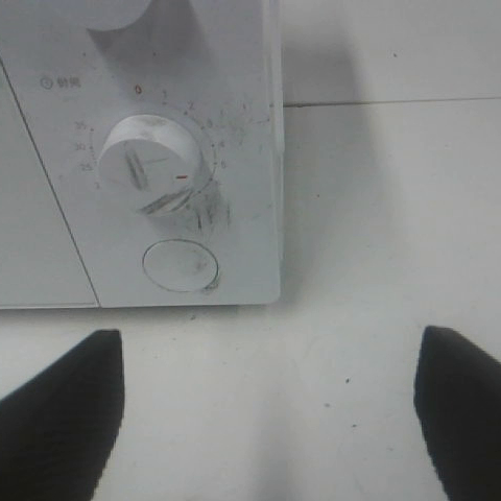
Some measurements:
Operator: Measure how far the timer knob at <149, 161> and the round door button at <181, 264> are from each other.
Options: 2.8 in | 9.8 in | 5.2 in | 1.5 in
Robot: 2.8 in
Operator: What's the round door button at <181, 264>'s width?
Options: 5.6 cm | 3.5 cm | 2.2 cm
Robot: 3.5 cm
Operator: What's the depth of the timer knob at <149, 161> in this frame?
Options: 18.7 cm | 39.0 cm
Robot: 18.7 cm
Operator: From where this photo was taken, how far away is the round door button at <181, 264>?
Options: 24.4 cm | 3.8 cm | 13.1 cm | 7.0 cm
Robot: 24.4 cm
